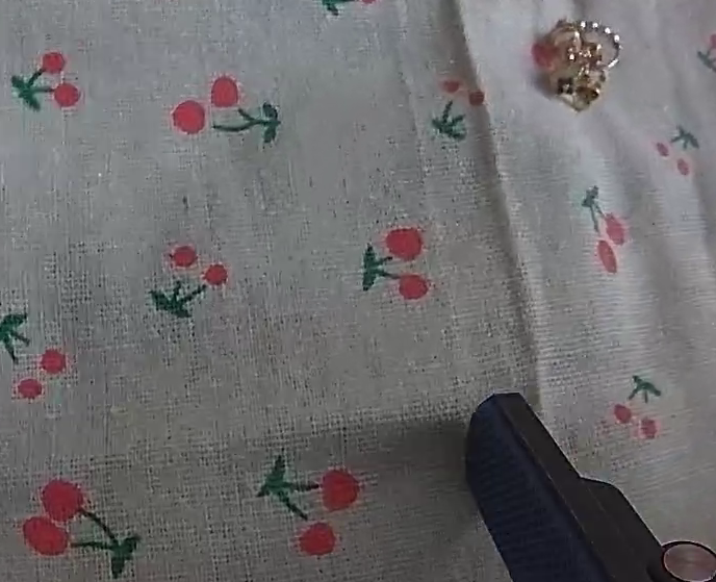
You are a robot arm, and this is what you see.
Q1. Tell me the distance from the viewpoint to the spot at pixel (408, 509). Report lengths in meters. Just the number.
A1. 0.117

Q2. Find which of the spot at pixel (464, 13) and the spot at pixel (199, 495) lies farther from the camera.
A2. spot at pixel (464, 13)

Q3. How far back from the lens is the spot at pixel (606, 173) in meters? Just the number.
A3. 0.150

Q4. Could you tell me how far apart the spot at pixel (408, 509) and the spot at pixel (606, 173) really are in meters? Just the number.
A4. 0.078

